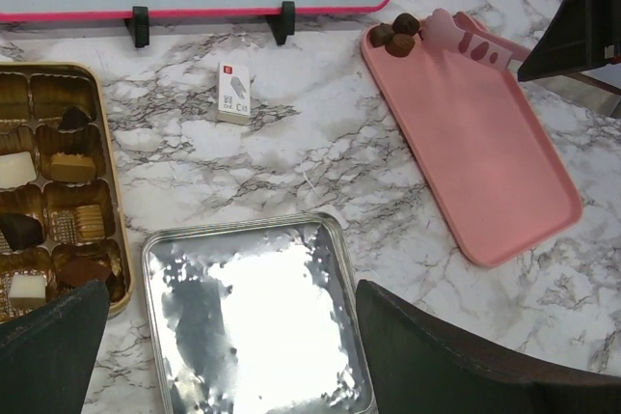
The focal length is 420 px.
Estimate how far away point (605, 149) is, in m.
0.598
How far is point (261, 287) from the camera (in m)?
0.359
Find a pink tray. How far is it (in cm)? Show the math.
Pixel: (498, 179)
Endpoints: (432, 48), (532, 246)
Apparent size = sqrt((532 - 432)^2 + (246 - 48)^2) = 222 px
Actual size: about 27.2 cm
Distance = focal length * actual size / apparent size = 420 * 27.2 / 222 = 51.5 cm
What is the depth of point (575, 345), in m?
0.465
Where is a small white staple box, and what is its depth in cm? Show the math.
Pixel: (233, 74)
Endpoints: (218, 93), (250, 94)
Apparent size = sqrt((250 - 218)^2 + (94 - 93)^2) = 32 px
Actual size: about 3.1 cm
Distance = focal length * actual size / apparent size = 420 * 3.1 / 32 = 40.7 cm
